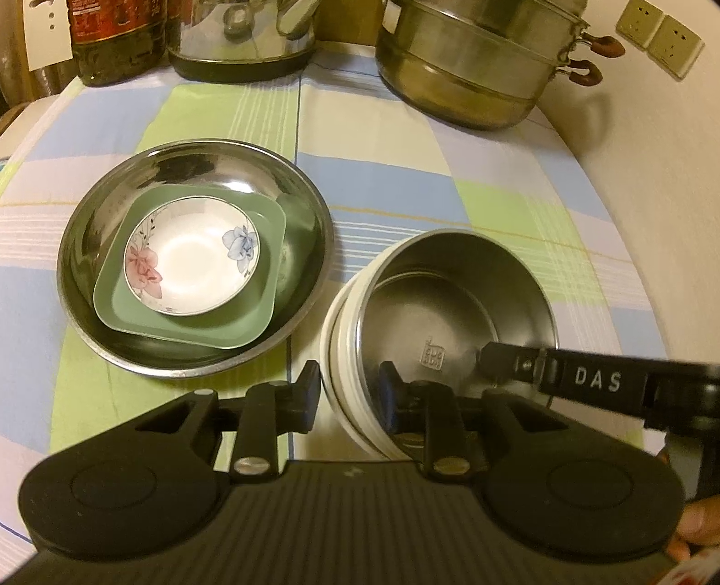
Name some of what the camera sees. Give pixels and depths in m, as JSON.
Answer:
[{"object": "tiered steel steamer pot", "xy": [467, 73], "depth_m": 0.339}, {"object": "wide steel basin", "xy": [87, 280], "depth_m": 0.192}, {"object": "white-walled steel bowl", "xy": [458, 316], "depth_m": 0.196}, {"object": "green square plate", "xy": [132, 311], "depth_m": 0.208}, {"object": "small white saucer", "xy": [192, 257], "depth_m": 0.237}]

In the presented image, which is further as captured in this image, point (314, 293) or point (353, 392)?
point (314, 293)

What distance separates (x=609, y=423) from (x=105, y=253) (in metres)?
0.467

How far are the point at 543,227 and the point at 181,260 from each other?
37.5 cm

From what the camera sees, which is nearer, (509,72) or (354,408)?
(354,408)

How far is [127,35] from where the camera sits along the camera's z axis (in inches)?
11.05

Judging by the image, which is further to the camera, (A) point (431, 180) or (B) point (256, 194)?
(A) point (431, 180)

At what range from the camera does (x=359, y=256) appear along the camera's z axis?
277 mm

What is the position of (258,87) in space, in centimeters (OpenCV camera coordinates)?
(-13.2, -26.9, 37.6)

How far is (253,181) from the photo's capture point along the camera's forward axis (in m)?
0.272

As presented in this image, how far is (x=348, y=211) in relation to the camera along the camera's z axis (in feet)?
0.975

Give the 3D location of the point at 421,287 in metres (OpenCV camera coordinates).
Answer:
(0.035, -0.003, 0.192)

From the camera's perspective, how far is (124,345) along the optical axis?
180 mm

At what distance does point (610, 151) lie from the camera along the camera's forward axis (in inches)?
16.25

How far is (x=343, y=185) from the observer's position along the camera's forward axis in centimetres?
31.3

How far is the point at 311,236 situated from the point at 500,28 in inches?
12.87

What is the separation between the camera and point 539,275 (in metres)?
0.314

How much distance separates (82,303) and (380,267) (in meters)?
0.205
